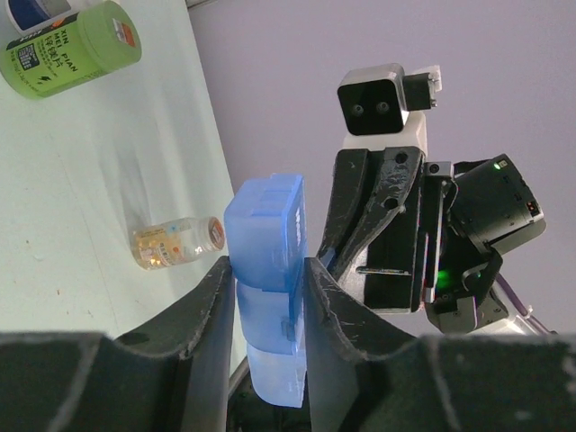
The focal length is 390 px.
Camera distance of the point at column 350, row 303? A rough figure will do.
10 centimeters
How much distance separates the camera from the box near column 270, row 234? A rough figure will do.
12 centimeters
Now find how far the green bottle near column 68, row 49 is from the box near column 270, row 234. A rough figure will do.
28 centimeters
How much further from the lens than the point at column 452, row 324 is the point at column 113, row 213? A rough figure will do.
8 centimeters
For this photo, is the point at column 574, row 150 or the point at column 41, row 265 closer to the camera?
The point at column 41, row 265
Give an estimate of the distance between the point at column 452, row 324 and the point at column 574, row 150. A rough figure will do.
58 centimeters
